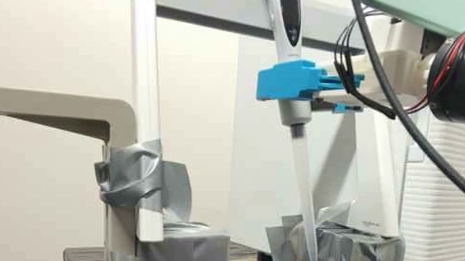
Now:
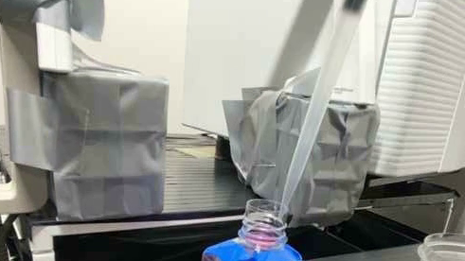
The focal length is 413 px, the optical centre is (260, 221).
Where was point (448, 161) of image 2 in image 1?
out of view
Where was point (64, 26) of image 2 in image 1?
[159, 208]
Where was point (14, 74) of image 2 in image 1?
[117, 241]
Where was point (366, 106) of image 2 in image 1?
[392, 237]
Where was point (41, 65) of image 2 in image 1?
[141, 238]
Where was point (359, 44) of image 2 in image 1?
[380, 188]
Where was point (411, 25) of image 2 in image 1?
[423, 168]
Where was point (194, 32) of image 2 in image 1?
[237, 167]
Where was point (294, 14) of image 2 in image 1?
[323, 158]
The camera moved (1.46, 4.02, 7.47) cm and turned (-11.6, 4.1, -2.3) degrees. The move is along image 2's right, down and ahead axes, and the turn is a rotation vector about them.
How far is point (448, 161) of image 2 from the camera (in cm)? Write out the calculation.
Same point in image 1: out of view, so can't triangulate
Estimated depth ≈ 55.1 cm
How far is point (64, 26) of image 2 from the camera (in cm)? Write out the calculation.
Same point in image 1: (159, 208)
Lens distortion: small
With the camera's turn undone = (159, 208) rotated by (11.6, -4.1, 2.3) degrees = (126, 116)
Disparity in y = 116 − 26 = 90 px
Pixels from centre = 116 − 221 = -105 px
Depth = (focal length × move down − pixels from centre × move ahead) ÷ disparity = (413 × 4.02 − (-105) × 7.47) ÷ 90 = (1660.26 − (-784.35)) ÷ 90 = 2444.61 ÷ 90 = 27.2 cm
